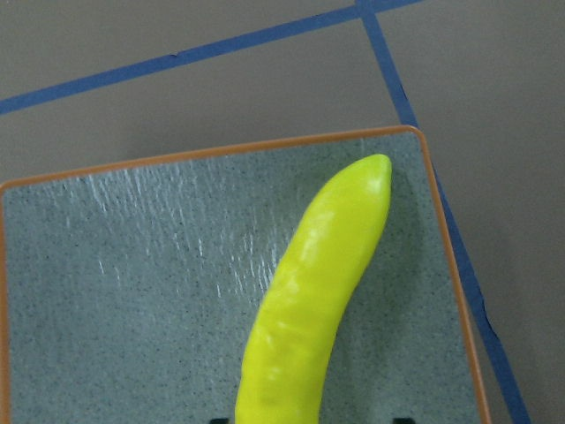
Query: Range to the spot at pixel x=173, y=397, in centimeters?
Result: That's 18.6 cm.
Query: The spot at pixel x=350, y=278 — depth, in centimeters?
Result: About 17.6 cm.
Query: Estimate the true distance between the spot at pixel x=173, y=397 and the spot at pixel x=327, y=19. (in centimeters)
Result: Estimated: 25.1 cm.
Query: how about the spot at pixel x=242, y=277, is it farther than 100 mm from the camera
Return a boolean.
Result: True
